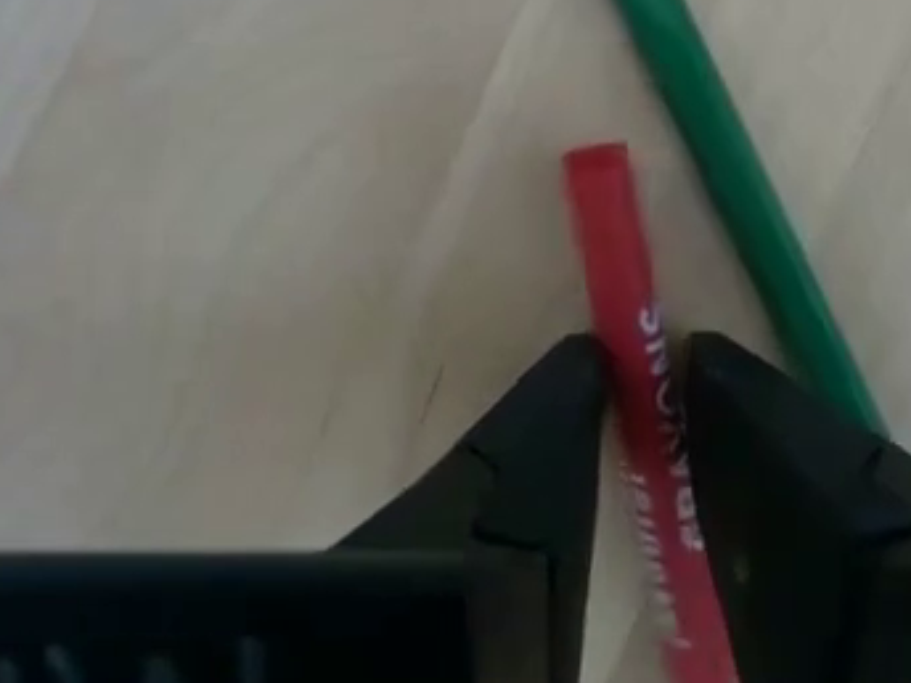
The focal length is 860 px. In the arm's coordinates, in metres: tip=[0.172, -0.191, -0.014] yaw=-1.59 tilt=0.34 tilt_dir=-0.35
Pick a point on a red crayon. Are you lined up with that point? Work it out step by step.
Red crayon: at (599, 168)
Going straight down, the gripper lands at: (629, 380)
Error right in the image ≈ -0.005 m
Error up in the image ≈ 0.027 m
Image right, in the arm's axes = (cos(yaw), sin(yaw)) = (cos(-1.59), sin(-1.59)) = (-0.019, -1.000)
Image up, in the arm's axes = (-sin(yaw), cos(yaw)) = (1.000, -0.019)
Move = error right × image right + error up × image up = -0.005 × (-0.019, -1.000) + 0.027 × (1.000, -0.019) = (0.027, 0.004) m
Goal = tip + move = (0.172, -0.191) + (0.027, 0.004) = (0.199, -0.187) m
Length of the move = √(0.027² + 0.004²) = 0.027 m
Lined up (within 0.02 m)? 0.027 ≥ 0.02, so no
